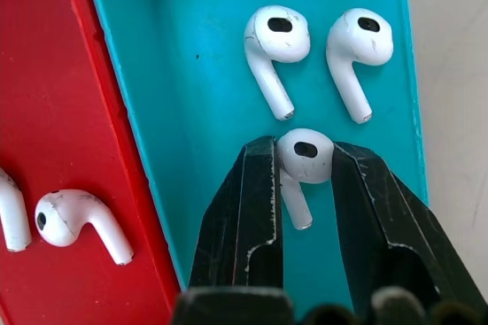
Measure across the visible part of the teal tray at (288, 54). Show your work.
Physical size ≈ 8.3 cm
Edge pixels: (125, 103), (409, 18)
Size in the image = √((409 − 125)² + (103 − 18)²) = 296 px
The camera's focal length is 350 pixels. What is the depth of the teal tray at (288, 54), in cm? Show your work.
Depth = focal length × physical size ÷ size in the image = 350 × 8.3 ÷ 296 = 9.8 cm
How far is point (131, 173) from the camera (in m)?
0.09
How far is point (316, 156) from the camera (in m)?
0.10
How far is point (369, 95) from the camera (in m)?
0.11
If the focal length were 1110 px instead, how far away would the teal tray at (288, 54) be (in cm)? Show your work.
Depth = focal length × physical size ÷ size in the image = 1110 × 8.3 ÷ 296 = 31.1 cm
